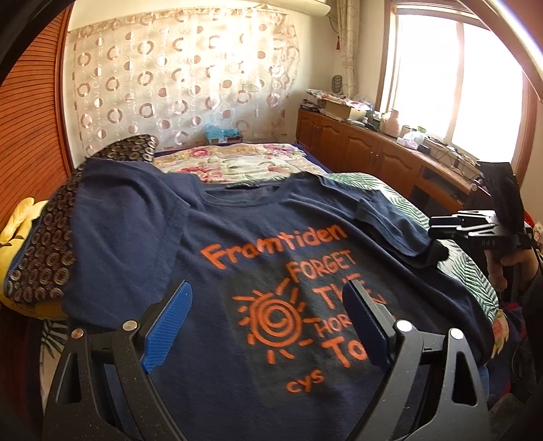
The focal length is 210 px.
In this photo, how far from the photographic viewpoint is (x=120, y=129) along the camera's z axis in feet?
4.66

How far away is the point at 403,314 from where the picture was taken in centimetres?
18.8

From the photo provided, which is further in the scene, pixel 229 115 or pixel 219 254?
pixel 229 115

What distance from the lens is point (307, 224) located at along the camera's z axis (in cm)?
29.9

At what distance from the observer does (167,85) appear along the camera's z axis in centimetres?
138.2

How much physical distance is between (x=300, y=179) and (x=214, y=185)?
0.526 feet

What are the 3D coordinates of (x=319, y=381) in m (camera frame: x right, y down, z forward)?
(0.043, 0.127, 0.136)

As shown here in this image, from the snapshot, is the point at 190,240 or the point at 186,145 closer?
the point at 190,240

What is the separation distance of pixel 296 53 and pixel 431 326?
7.843ft

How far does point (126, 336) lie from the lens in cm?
6.1

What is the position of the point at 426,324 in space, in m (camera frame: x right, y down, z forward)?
(0.185, 0.110, 0.171)

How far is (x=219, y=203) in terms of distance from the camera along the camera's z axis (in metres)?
0.32

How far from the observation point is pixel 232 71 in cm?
153.5

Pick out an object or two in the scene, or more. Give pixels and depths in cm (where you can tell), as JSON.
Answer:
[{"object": "patterned pillow", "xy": [44, 254]}, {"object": "navy T-shirt", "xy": [237, 257], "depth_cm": 23.8}]

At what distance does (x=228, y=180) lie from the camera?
3.203 feet

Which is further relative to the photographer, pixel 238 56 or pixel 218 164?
pixel 238 56

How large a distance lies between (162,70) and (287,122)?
1.41 meters

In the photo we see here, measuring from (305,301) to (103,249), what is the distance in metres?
0.20
